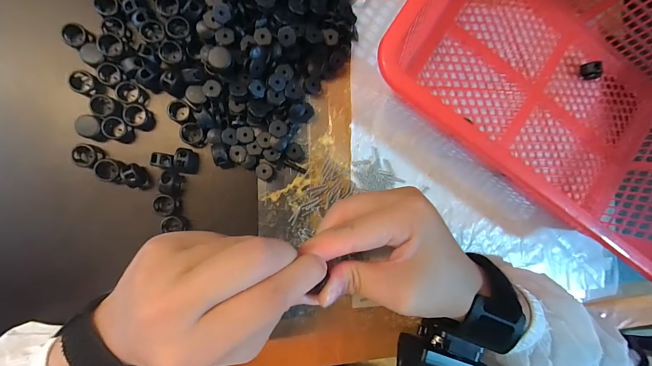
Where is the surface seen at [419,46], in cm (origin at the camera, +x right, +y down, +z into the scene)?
(8.3, -12.1, 26.6)

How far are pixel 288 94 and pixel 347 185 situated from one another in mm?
89

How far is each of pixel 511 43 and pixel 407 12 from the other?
0.154 meters

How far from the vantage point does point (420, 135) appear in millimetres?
266

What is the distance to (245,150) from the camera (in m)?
0.234

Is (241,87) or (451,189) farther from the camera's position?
(451,189)

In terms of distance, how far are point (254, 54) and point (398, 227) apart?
15.6cm

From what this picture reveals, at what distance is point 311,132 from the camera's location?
25.2 centimetres

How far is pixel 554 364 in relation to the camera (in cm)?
20.9

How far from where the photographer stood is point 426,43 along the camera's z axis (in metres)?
0.267

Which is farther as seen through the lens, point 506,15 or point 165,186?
point 506,15

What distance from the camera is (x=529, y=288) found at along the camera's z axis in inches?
9.47

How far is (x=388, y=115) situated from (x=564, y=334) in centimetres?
20.8

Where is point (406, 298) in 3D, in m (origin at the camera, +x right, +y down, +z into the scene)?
(0.046, 0.065, 0.169)

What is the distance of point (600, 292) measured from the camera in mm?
304

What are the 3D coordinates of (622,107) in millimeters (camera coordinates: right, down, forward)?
(292, -74, 295)

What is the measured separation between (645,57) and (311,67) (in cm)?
31.9

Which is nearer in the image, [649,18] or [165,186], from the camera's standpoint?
[165,186]

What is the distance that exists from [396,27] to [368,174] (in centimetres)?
11.5

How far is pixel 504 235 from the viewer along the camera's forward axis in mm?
284

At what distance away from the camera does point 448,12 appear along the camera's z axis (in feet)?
0.886
